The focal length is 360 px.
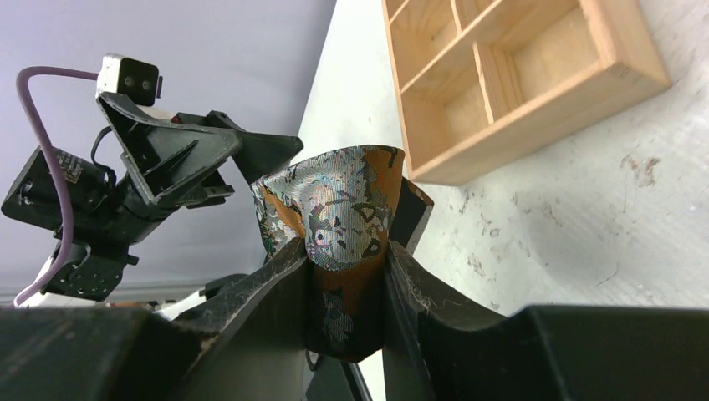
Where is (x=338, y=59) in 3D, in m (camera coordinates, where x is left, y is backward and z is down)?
(0.021, -0.554, -0.215)

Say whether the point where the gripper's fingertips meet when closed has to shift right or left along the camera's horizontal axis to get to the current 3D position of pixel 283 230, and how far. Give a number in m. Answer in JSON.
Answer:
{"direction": "left", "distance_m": 0.024}

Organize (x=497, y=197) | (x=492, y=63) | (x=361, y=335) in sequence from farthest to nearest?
1. (x=497, y=197)
2. (x=492, y=63)
3. (x=361, y=335)

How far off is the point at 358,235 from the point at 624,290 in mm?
176

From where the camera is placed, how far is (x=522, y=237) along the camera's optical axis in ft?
0.85

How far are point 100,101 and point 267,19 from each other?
0.39m

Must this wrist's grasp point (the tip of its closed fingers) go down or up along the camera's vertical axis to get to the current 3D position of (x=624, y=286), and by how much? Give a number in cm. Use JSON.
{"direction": "down", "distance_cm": 3.0}

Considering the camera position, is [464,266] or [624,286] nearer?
[624,286]

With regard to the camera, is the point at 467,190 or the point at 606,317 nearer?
the point at 606,317

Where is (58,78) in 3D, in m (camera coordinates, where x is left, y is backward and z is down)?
(0.444, -0.542, -0.185)

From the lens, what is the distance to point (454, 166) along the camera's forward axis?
27.0cm

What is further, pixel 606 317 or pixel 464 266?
pixel 464 266

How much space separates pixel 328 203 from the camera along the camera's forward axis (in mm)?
120

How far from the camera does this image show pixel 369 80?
1.529 ft

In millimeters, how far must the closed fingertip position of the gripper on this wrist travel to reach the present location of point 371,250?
34

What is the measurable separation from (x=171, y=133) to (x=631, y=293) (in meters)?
0.32

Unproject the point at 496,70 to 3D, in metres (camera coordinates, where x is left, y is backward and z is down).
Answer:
(-0.101, -0.254, -0.091)

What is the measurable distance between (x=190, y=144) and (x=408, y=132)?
0.17 m

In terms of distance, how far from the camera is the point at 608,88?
182mm

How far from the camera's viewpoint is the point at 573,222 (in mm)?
227

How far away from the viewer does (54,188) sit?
30.9cm

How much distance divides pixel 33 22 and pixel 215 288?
44.8cm

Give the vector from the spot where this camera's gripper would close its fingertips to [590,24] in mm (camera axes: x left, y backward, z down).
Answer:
(-118, -23, -102)

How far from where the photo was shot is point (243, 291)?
0.285 ft

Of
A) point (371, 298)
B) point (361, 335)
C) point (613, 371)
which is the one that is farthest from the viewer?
point (361, 335)

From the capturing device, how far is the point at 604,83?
0.583 feet

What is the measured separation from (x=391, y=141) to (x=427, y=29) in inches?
4.82
